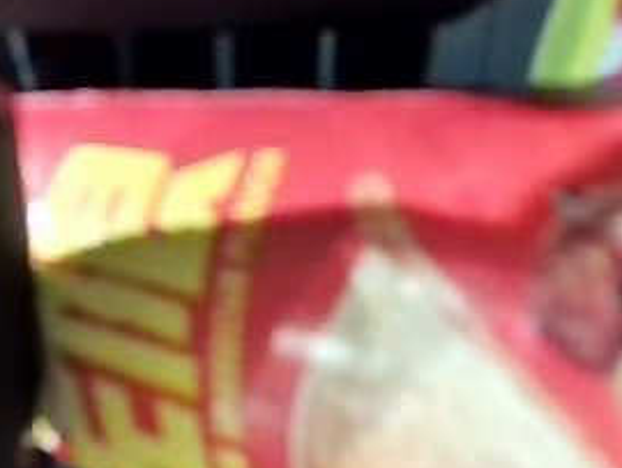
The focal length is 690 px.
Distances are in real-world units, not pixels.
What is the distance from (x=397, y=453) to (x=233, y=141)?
3.8 centimetres

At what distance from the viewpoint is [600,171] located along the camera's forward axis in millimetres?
71

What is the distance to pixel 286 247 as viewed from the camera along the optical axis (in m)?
0.076

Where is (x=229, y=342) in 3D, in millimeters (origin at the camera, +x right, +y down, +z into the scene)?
(-9, 12, 78)

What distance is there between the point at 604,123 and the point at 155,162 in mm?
50

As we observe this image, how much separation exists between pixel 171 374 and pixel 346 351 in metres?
0.021

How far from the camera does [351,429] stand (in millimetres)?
75

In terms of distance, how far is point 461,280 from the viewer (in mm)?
72

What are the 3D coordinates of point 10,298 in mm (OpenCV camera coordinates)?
(-34, 7, 76)

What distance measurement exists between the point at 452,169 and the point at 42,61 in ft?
0.158

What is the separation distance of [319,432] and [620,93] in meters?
0.048

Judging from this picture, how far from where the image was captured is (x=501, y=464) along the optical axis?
0.071m

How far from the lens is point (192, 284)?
0.259 ft

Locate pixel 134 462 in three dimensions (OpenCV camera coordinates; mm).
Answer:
(-22, 28, 86)

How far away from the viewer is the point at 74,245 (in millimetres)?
83

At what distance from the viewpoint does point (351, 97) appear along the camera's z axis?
7.9 cm

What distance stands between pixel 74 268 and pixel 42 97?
0.082 ft

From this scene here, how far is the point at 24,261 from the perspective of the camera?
0.078 meters
